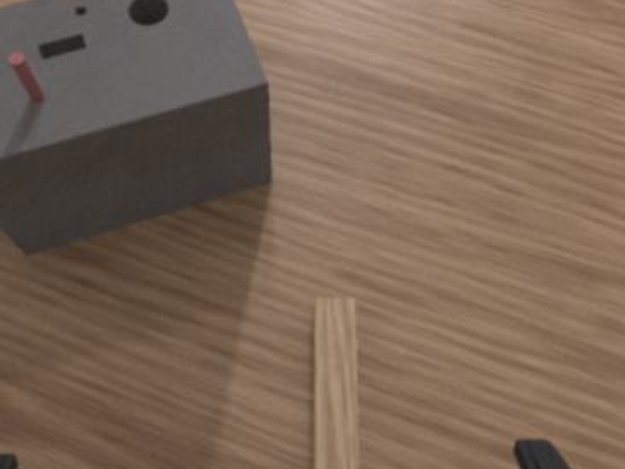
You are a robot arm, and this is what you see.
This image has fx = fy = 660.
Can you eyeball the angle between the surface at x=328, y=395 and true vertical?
90 degrees
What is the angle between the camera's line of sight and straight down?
25 degrees
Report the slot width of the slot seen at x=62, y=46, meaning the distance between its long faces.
0.7 centimeters
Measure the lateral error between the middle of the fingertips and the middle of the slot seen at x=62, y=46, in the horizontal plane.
16.7 centimeters
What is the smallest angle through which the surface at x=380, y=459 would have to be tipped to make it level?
0 degrees
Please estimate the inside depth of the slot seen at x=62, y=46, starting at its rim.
0.7 centimeters
